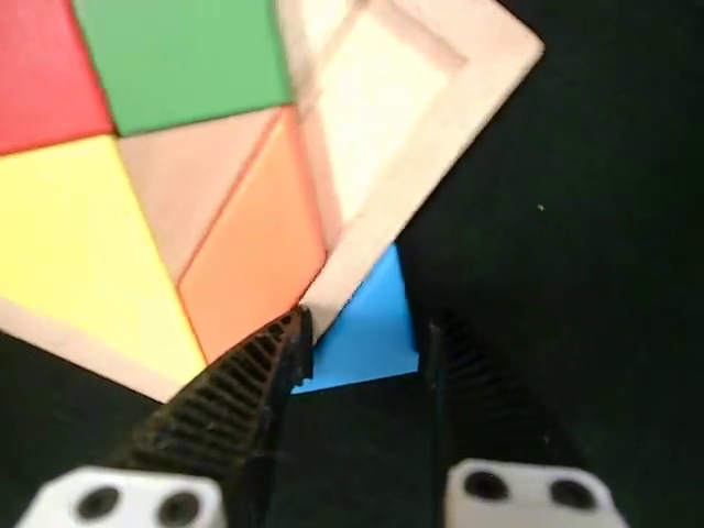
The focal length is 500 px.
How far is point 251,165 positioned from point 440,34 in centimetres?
4.5

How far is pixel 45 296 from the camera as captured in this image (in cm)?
11.7

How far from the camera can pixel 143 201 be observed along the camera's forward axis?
0.11 meters

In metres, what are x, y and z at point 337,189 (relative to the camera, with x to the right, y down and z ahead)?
(-0.002, -0.015, 0.110)

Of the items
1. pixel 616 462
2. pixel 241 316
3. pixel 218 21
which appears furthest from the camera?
pixel 616 462

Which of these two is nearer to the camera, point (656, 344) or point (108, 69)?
point (108, 69)

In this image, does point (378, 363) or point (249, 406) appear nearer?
point (249, 406)

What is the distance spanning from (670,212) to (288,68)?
91 millimetres

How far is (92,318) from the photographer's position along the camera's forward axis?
120 mm

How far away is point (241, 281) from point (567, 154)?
0.08 meters

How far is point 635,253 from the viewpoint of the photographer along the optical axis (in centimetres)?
11.9

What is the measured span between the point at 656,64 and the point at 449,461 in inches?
3.49

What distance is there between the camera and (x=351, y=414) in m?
0.14

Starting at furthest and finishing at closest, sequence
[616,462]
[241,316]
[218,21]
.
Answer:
[616,462], [241,316], [218,21]

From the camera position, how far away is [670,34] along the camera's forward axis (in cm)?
10.0

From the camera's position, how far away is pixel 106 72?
95 millimetres

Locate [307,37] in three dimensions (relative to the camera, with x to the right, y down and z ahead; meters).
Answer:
(-0.008, -0.043, 0.099)

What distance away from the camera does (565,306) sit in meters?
0.12

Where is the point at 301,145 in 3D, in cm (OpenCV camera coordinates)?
(-0.9, -2.3, 10.4)

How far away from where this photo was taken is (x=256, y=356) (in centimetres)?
10.7

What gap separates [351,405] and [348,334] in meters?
0.03

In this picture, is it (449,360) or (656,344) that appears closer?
(449,360)
